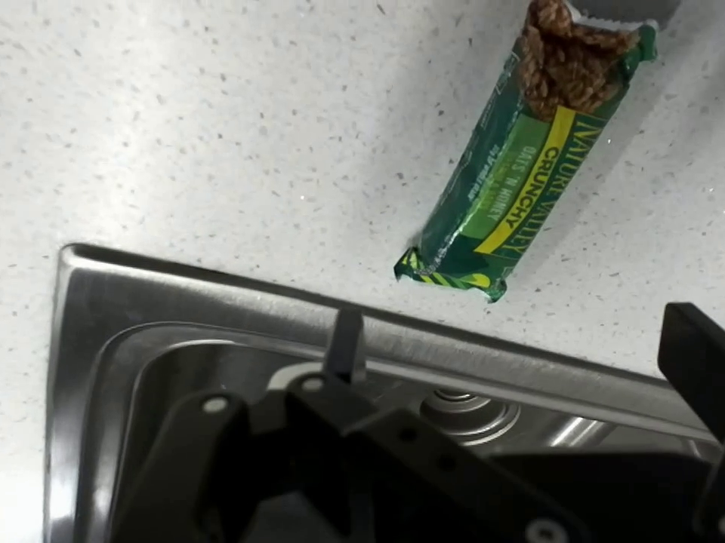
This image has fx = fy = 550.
The worktop at (x=222, y=151) and the sink at (x=222, y=306): which is further from the camera? -> the sink
Find the distance between the spot at pixel (x=588, y=375) and the camera. Roughly is fine. -> ~0.31 metres
Is it more than 0.35 metres from the camera to the spot at pixel (x=186, y=314)? -> no
How far is the spot at pixel (x=255, y=42) from where the picture was taken? Roughly is fine. -> ~0.19 metres
Which of these is closer to the viewer: the spot at pixel (x=330, y=293) or the spot at pixel (x=476, y=247)? -> the spot at pixel (x=476, y=247)
The spot at pixel (x=176, y=39) — depth? Roughly is fine. -> ~0.19 metres
